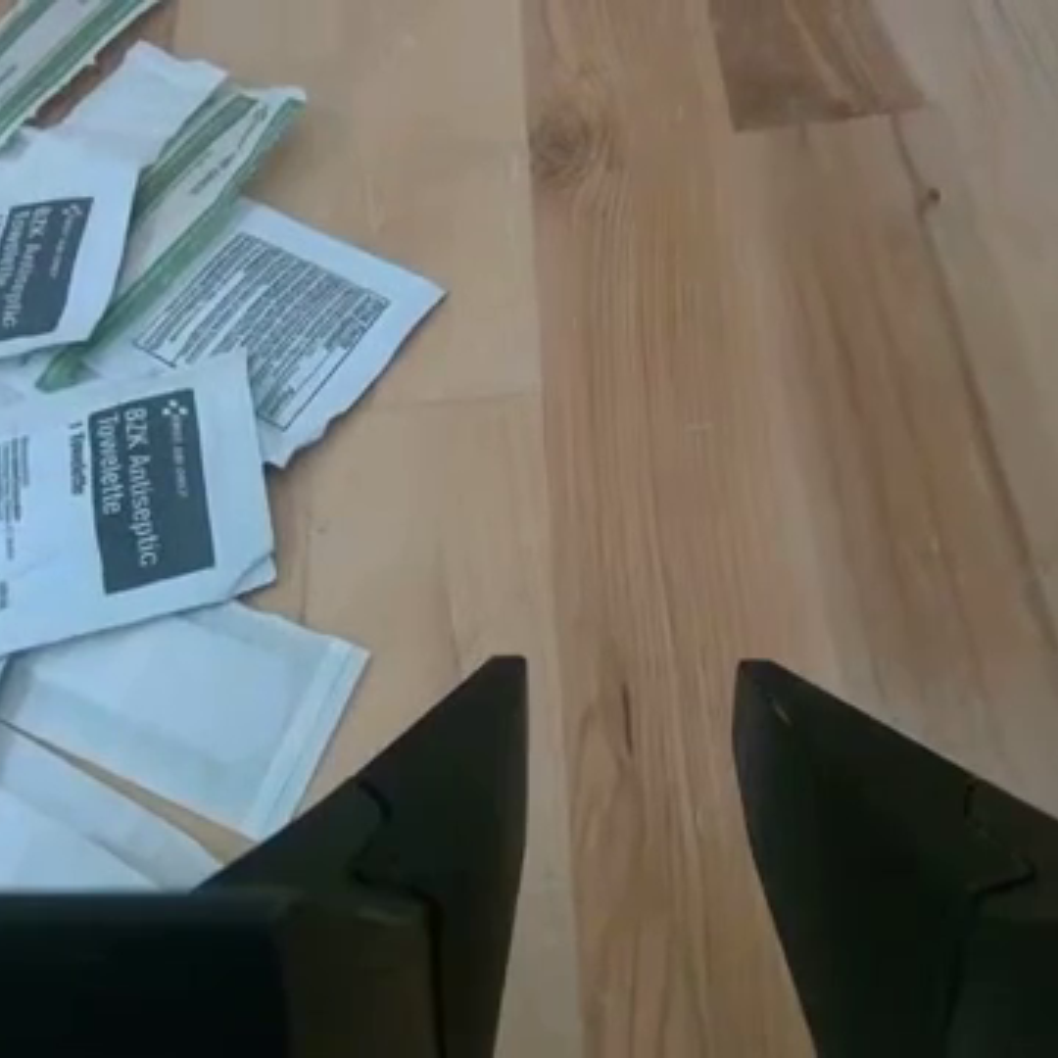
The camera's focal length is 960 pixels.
Suppose a haze effect is added that grows stronger toward the bottom of the picture; which of the plain white packet at (192, 700) or the square white packet at (113, 483) looks hazier? The plain white packet
Which half of the frame is the better place to drop a tool that must not touch the plain white packet at (192, 700), left or right? Right
On which side should I place a label so it sits over the square white packet at (113, 483), right or left? Left
